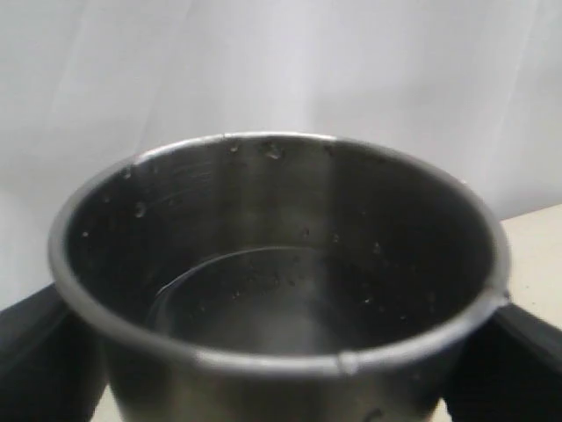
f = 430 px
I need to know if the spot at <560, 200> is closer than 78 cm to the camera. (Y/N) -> Y
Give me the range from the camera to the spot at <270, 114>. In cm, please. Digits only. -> 24.0
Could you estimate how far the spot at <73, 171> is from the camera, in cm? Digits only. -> 21.0
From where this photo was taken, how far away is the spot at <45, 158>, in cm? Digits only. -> 20.3
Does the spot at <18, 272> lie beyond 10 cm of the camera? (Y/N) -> Y
